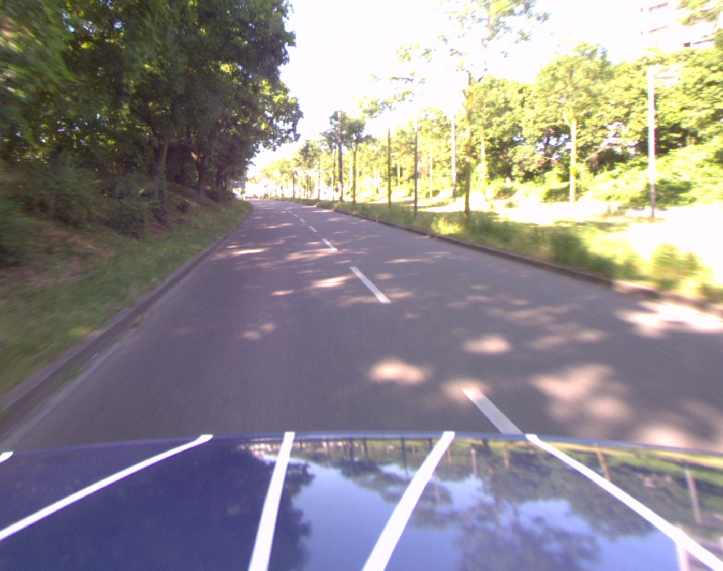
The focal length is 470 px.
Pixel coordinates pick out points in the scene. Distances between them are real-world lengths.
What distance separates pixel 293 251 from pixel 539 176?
45566 millimetres

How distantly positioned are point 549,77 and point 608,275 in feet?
65.6

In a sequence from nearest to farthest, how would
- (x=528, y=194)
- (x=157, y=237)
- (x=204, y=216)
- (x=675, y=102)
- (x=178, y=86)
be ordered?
1. (x=178, y=86)
2. (x=157, y=237)
3. (x=204, y=216)
4. (x=675, y=102)
5. (x=528, y=194)

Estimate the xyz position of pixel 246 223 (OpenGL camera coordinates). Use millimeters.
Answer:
(-6175, 3215, -24009)

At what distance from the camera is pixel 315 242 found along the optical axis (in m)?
15.4

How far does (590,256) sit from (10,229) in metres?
9.81

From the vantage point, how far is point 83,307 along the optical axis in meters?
5.87

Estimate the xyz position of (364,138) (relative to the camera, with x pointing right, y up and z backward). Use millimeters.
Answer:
(66, 10613, -33202)

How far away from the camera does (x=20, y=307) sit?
5.19 meters

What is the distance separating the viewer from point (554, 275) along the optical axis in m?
8.92

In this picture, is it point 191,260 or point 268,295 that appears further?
point 191,260

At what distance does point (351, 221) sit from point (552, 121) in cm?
2308

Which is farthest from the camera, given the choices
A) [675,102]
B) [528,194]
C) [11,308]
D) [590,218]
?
[528,194]

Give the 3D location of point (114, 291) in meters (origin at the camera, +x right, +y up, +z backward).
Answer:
(-3.80, -0.12, -6.86)

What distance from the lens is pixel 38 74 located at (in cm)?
542

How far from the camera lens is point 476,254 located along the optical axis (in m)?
11.8

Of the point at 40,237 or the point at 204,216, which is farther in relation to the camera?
the point at 204,216

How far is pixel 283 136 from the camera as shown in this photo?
131 feet

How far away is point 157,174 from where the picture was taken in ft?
64.9

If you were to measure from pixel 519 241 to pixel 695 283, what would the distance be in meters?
4.91

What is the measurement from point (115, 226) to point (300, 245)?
223 inches

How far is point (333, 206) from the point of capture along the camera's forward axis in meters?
40.0

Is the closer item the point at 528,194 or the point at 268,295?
the point at 268,295
